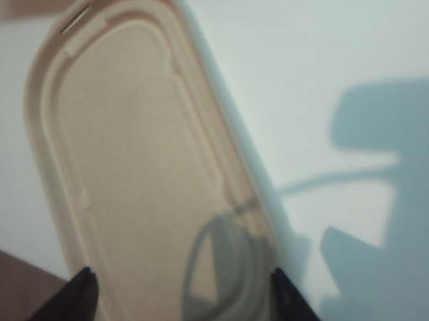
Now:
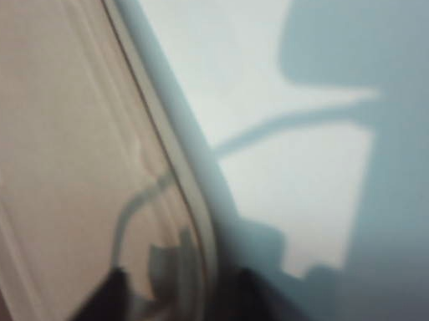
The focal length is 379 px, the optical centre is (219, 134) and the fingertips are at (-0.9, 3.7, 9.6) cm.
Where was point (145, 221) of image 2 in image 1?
[222, 237]
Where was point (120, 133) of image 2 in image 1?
[207, 173]
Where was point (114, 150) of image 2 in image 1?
[201, 185]
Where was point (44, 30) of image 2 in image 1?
[149, 92]
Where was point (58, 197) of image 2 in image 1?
[142, 219]
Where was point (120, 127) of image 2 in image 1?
[207, 168]
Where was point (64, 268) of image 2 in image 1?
[140, 274]
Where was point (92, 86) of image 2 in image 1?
[186, 136]
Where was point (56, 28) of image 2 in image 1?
[160, 92]
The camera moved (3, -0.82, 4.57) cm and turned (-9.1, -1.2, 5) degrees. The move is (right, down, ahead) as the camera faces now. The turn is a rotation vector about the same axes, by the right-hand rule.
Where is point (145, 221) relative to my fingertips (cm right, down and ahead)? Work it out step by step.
Same point in image 1: (222, 237)
Lens distortion: small
Corrected for the turn = (222, 237) rotated by (9.1, 1.2, -5) degrees = (236, 174)
Disparity in x = 236 − 145 = 91 px
Pixels from centre = 236 − 219 = 17 px
Depth = (focal length × move right − pixels from centre × move ahead) / disparity = (379 × 3 − 17 × 4.57) / 91 = (1137 − 77.69) / 91 = 1059.31 / 91 = 11.6 cm
Right of the camera = (x − centre x) × depth / focal length = (145 − 219) × 11.6 / 379 = -2.3 cm
Down from the camera = (y − centre y) × depth / focal length = (221 − 134) × 11.6 / 379 = 2.7 cm
From the fingertips = (right, down, depth) − fingertips = (-2.3, 2.7, 11.6) − (-0.9, 3.7, 9.6) = (-1.4, -1.0, 2.0) cm
Between the fingers? no
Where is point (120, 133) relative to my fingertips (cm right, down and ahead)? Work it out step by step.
Same point in image 1: (207, 173)
Lens distortion: small
Corrected for the turn = (207, 173) rotated by (9.1, 1.2, -5) degrees = (216, 113)
Disparity in x = 216 − 120 = 96 px
Pixels from centre = 216 − 219 = -3 px
Depth = (focal length × move right − pixels from centre × move ahead) / disparity = (379 × 3 − (-3) × 4.57) / 96 = (1137 − (-13.71)) / 96 = 1150.71 / 96 = 12.0 cm
Right of the camera = (x − centre x) × depth / focal length = (120 − 219) × 12.0 / 379 = -3.1 cm
Down from the camera = (y − centre y) × depth / focal length = (133 − 134) × 12.0 / 379 = 0.0 cm
From the fingertips = (right, down, depth) − fingertips = (-3.1, 0.0, 12.0) − (-0.9, 3.7, 9.6) = (-2.2, -3.7, 2.4) cm
Between the fingers? no
